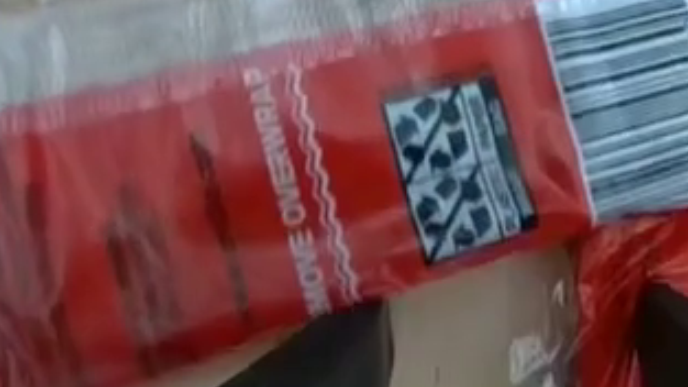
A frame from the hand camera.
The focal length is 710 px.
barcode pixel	645,95
